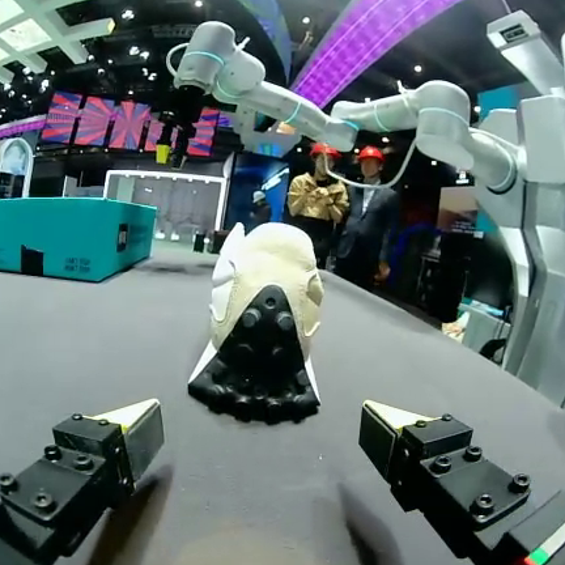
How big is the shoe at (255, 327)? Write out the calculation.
Real size ≈ 12.0 cm
Edges: (253, 418), (258, 226)
Apparent size = √((258 - 253)² + (418 - 226)²) = 192 px
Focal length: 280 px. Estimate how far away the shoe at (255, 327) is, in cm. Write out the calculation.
Distance from the camera = focal length × real size / apparent size = 280 × 12.0 / 192 = 17.5 cm
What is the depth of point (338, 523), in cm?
9.7
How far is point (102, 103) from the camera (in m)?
3.716
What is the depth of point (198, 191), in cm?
556.6
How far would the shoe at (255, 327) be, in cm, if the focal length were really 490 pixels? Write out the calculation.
Distance from the camera = focal length × real size / apparent size = 490 × 12.0 / 192 = 30.6 cm
